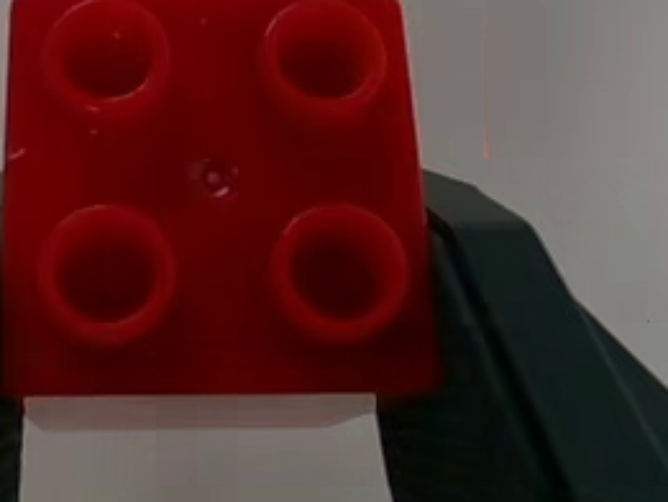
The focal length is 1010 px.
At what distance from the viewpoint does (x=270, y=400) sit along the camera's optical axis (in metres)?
0.076

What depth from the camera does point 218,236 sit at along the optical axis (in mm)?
75

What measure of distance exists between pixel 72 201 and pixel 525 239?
34 mm

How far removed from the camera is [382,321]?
0.074 meters

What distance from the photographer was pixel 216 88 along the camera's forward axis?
0.254 feet

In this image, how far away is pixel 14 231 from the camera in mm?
73

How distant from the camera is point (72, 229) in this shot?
7.0 centimetres

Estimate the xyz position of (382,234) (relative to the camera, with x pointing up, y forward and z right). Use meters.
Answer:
(0.001, 0.075, 0.003)

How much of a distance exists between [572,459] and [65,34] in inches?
1.79

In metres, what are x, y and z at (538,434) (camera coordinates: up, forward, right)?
(-0.011, 0.066, 0.012)

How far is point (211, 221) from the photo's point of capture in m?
0.075

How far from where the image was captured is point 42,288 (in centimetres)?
7.0

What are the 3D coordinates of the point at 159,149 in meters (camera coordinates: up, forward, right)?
(0.008, 0.076, -0.013)

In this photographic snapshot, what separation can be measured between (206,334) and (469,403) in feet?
0.061

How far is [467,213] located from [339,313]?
14mm

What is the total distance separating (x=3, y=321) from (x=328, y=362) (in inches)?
0.93

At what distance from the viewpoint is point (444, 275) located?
77 millimetres
